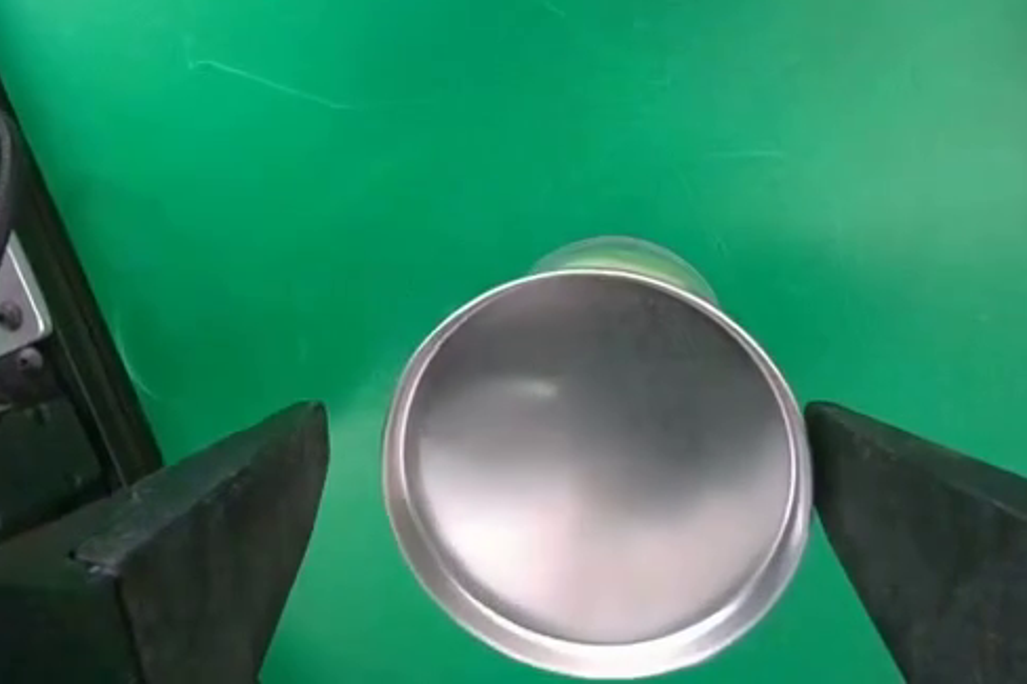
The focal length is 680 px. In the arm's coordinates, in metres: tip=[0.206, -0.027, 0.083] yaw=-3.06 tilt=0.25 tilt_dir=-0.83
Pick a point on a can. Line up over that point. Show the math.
Can: pixel (594, 468)
Going straight down, the gripper lands at: (573, 405)
Gap right in the image ≈ 0.004 m
Gap up in the image ≈ -0.011 m
Image right, in the arm's axes = (cos(yaw), sin(yaw)) = (cos(-3.06), sin(-3.06)) = (-0.997, -0.082)
Image up, in the arm's axes = (-sin(yaw), cos(yaw)) = (0.082, -0.997)
Move = gap right × image right + gap up × image up = 0.004 × (-0.997, -0.082) + (-0.011) × (0.082, -0.997) = (-0.005, 0.011) m
Goal = tip + move = (0.206, -0.027) + (-0.005, 0.011) = (0.201, -0.016) m
Distance to move = √((-0.005)² + 0.011²) = 0.012 m
Already lined up (within 0.02 m)? 0.012 < 0.02, so yes
